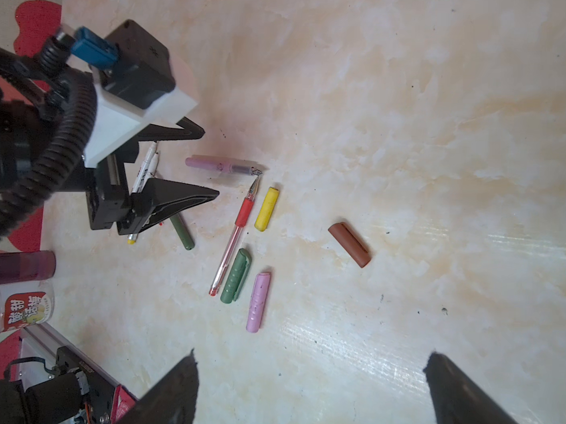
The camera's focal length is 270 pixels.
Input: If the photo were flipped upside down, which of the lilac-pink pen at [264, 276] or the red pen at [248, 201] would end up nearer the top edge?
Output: The lilac-pink pen.
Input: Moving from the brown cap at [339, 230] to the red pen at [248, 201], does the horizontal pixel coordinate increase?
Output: No.
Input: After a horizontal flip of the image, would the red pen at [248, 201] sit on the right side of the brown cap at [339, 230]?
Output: Yes.
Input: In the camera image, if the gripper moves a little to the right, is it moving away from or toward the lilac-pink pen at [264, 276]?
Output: Away from.
